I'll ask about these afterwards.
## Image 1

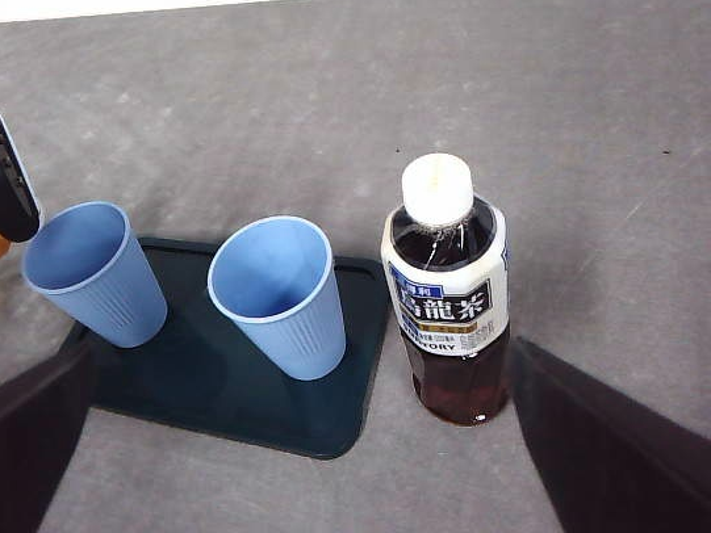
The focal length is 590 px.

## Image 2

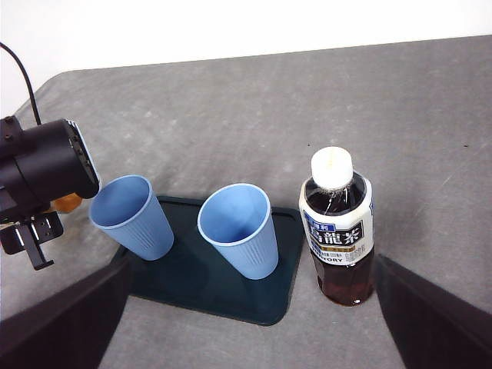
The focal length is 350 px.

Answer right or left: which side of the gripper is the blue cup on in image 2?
left

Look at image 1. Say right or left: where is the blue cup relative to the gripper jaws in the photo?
left

